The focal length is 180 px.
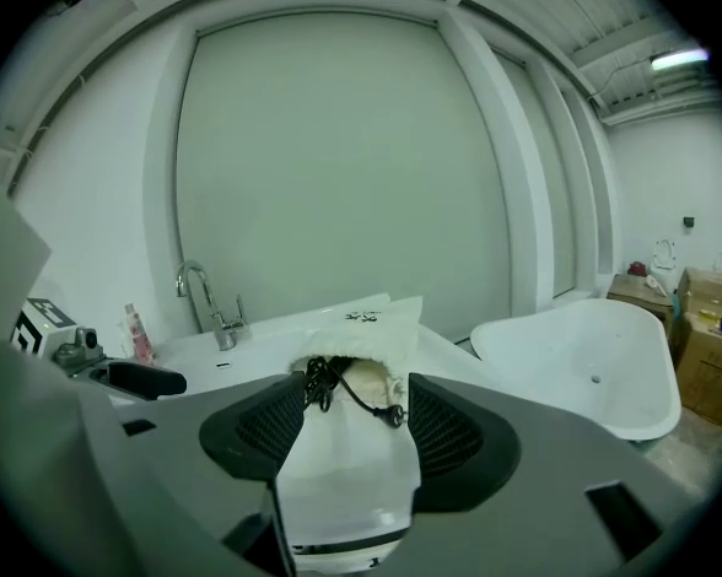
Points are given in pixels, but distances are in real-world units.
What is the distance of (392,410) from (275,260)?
608 mm

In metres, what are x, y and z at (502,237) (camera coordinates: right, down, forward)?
(0.758, -0.264, 0.838)

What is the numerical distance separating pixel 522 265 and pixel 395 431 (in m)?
1.076

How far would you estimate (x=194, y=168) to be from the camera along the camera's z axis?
503 mm

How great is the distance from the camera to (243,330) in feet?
1.557

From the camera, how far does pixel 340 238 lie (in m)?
0.671

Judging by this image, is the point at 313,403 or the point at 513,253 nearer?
the point at 313,403

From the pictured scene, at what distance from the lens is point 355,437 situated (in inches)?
7.88

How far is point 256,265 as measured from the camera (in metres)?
0.625

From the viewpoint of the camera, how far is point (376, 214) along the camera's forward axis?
68.3cm

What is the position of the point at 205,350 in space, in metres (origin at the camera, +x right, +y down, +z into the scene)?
(-0.465, 0.192, 0.444)

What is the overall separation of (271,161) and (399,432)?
33.28 inches

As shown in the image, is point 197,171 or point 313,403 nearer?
point 313,403

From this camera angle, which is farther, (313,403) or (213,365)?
(213,365)

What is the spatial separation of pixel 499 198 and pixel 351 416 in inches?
45.00

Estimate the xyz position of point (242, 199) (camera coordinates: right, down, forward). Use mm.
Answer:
(-439, -330, 573)

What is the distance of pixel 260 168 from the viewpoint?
56.6 centimetres

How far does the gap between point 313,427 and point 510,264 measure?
1.158 m

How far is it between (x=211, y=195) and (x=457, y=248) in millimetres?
1052

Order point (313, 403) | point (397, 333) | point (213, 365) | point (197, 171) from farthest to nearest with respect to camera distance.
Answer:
point (197, 171) > point (213, 365) > point (397, 333) > point (313, 403)

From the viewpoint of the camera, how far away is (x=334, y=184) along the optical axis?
63.2 centimetres

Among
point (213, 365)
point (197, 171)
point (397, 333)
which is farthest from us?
point (197, 171)

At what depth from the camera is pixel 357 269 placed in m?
0.704
